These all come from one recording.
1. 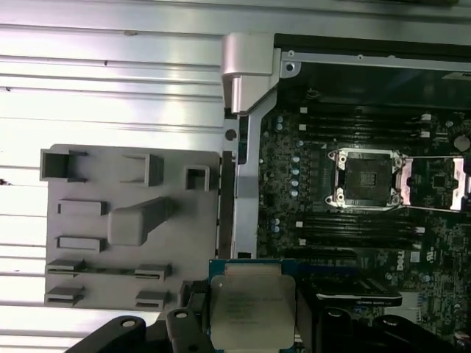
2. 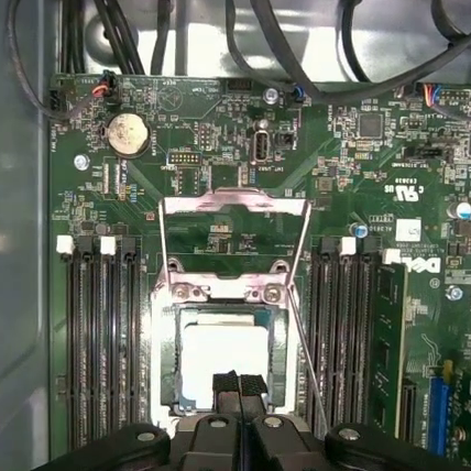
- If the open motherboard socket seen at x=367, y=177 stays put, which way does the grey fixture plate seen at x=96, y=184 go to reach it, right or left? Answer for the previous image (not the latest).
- Right
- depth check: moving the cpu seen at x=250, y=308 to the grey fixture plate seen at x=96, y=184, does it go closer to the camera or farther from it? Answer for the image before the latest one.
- Farther
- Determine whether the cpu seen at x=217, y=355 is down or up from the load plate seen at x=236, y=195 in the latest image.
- Down
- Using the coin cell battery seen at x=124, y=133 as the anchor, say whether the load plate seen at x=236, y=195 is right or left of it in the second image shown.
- Right
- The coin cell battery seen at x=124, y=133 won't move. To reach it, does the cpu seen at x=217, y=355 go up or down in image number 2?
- Up
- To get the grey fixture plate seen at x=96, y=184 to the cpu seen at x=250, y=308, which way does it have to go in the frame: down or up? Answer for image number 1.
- Down
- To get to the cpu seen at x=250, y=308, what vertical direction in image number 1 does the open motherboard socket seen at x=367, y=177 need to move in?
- Down
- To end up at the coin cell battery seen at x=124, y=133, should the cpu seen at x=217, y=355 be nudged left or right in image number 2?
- Left
